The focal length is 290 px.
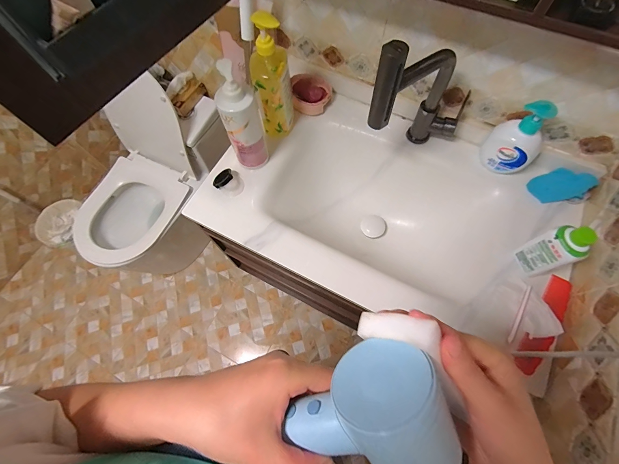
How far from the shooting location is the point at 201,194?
69.1cm

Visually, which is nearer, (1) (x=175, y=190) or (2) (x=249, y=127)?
(2) (x=249, y=127)

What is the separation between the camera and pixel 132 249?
111.0 cm

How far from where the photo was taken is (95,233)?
1.189 metres

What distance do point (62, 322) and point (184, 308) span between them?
1.847 ft

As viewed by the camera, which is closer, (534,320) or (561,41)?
(561,41)

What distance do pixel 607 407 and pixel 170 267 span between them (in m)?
1.546

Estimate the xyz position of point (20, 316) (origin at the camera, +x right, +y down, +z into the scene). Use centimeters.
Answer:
(-137.3, 40.4, 139.8)

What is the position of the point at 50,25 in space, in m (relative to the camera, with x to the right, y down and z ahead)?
(-0.272, -0.216, 0.308)

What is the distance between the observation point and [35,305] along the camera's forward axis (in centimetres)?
144.0

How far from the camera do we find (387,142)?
0.746 meters

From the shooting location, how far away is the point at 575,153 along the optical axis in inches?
24.73

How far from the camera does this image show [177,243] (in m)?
1.484

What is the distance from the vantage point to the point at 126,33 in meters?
0.359

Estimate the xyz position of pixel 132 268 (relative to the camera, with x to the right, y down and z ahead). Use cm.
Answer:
(-86.1, 17.6, 143.2)

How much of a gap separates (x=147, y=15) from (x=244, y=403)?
451 mm

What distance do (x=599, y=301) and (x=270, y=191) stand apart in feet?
2.157

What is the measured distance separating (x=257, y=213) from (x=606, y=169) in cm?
75.8

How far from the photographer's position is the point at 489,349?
219 millimetres

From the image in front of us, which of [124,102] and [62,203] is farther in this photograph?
[62,203]

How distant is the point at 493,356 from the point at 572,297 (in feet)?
1.672

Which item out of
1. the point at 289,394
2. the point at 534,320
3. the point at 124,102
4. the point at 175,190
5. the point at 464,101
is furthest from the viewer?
the point at 175,190

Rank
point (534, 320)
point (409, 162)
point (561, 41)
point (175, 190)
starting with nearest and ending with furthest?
point (561, 41) → point (534, 320) → point (409, 162) → point (175, 190)
